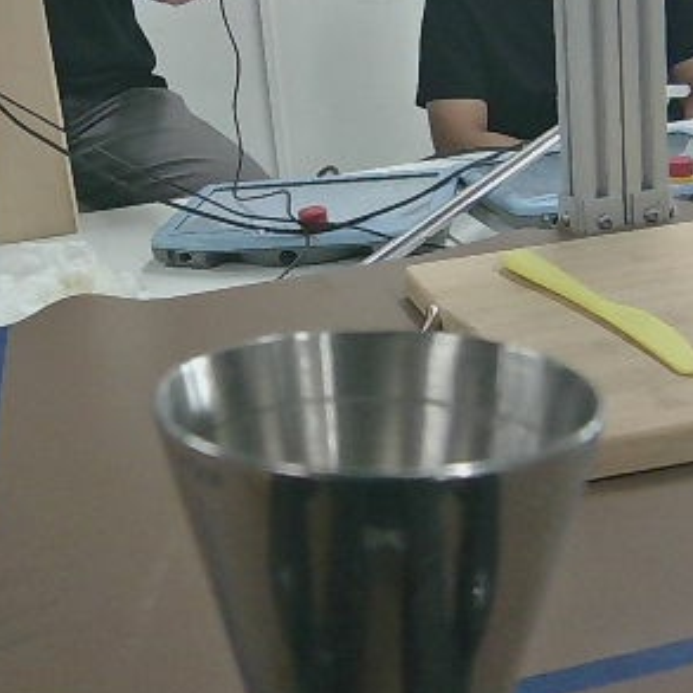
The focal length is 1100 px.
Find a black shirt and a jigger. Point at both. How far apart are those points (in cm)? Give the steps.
Black shirt: at (488, 10), depth ≈ 177.8 cm
Jigger: at (379, 483), depth ≈ 11.3 cm
Gap in the image plane ≈ 46.6 cm
Depth gap = 177.8 - 11.3 = 166.5 cm
Straight-line distance = √(gap in the image plane² + depth gap²) = √(46.6² + 166.5²) = 172.9 cm
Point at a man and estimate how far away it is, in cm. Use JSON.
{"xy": [488, 88], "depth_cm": 177.8}
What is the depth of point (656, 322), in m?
0.511
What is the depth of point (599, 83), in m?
0.678
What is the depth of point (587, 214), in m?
0.696
